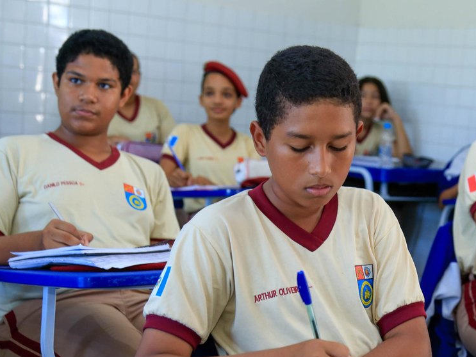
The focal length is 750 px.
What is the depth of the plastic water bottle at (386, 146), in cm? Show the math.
Edges: (387, 119), (385, 167)
Physical size ≈ 31.8 cm
Size in the image = sqrt((387 - 385)^2 + (167 - 119)^2) = 48 px
Distance = focal length * physical size / size in the image = 750 * 31.8 / 48 = 496.9 cm
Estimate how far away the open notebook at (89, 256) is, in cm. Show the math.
Edges: (8, 259), (169, 255)
Physical size ≈ 37.3 cm
Size in the image = sqrt((169 - 8)^2 + (259 - 255)^2) = 161 px
Distance = focal length * physical size / size in the image = 750 * 37.3 / 161 = 173.8 cm
